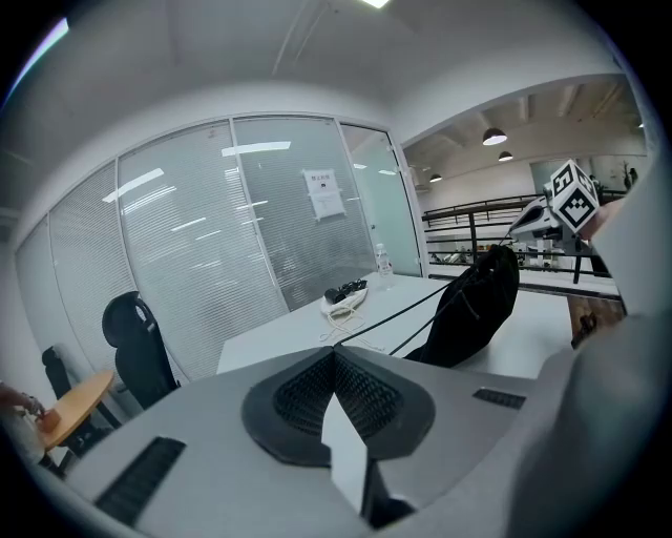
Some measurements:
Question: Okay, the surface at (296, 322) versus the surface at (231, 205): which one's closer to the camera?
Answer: The surface at (296, 322)

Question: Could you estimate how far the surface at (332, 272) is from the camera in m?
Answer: ~1.51 m

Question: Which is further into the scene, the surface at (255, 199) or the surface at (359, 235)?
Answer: The surface at (359, 235)

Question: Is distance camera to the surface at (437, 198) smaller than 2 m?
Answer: No

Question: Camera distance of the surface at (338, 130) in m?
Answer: ~1.43 m

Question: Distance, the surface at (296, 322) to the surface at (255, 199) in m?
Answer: ~1.01 m

